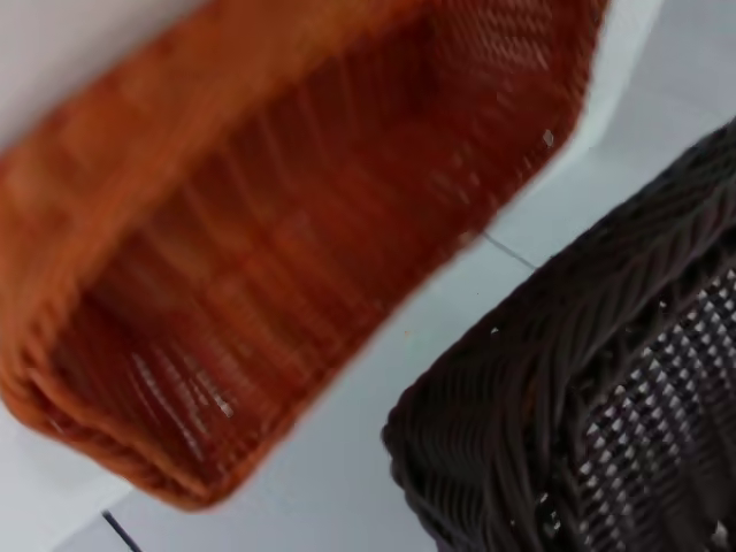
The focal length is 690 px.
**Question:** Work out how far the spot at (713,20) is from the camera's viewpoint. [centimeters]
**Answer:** Depth: 78.6 centimeters.

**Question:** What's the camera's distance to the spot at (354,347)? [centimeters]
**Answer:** Close to 38.9 centimeters.

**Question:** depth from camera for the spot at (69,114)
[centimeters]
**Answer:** The camera is 25.5 centimeters from the spot at (69,114).

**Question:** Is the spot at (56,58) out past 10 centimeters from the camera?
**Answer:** yes

